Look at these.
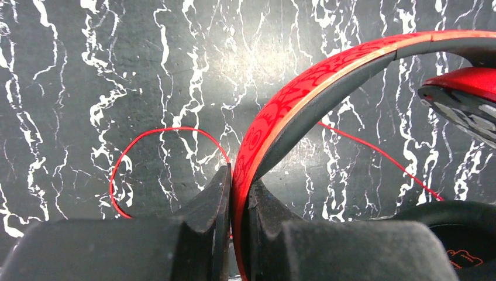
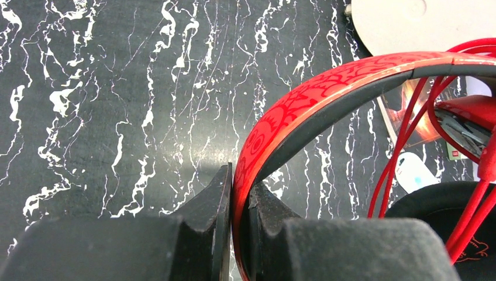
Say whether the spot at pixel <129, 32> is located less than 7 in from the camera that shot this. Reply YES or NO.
NO.
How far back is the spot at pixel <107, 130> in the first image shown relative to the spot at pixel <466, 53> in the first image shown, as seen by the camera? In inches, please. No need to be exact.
9 in.
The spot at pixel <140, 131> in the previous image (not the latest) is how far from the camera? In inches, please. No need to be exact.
14 in.
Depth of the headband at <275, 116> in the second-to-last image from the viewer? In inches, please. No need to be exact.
4 in.
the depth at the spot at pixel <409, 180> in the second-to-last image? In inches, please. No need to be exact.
17 in.
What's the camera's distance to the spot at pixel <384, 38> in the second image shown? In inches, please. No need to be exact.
19 in.
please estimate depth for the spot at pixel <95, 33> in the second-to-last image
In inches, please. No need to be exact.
13 in.
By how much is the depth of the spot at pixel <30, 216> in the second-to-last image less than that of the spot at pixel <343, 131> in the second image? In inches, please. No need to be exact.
6 in.
